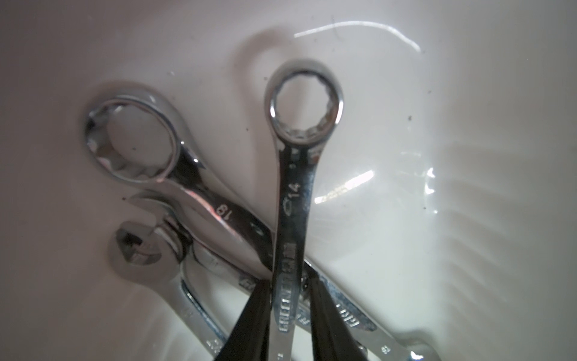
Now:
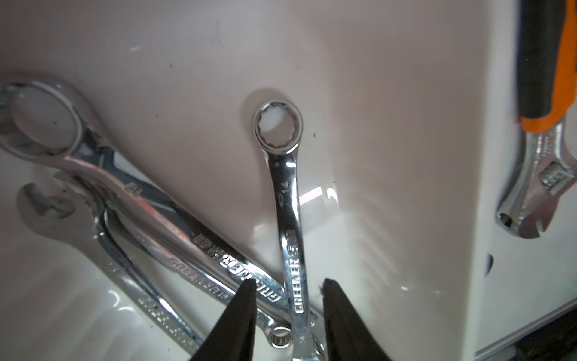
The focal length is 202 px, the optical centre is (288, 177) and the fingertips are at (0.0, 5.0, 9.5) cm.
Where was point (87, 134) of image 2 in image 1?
[180, 153]
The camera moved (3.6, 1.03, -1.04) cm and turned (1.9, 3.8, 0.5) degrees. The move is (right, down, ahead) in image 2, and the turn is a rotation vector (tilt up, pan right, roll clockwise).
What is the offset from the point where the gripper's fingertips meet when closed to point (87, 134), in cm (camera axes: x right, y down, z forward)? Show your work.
Same point in image 1: (180, 153)
Lens distortion: small
Without the rotation = (180, 153) rotated by (-1.9, -3.8, -0.5) degrees = (162, 160)
Shift in x = 162 - 87 = 75 px
Pixels from centre = 162 - 288 = -126 px
Depth = (focal length * move right - pixels from centre * move ahead) / shift = (202 * 3.6 - (-126) * (-1.04)) / 75 = (727.2 - 131.04) / 75 = 596.16 / 75 = 7.9 cm
Right of the camera = (x - centre x) * depth / focal length = (87 - 288) * 7.9 / 202 = -7.9 cm
Down from the camera = (y - centre y) * depth / focal length = (134 - 177) * 7.9 / 202 = -1.7 cm
Offset = (right, down, depth) - fingertips = (-7.9, -1.7, 7.9) - (0.0, 5.0, 9.5) = (-7.9, -6.7, -1.6) cm
Would the fingertips close on that exact spot? no
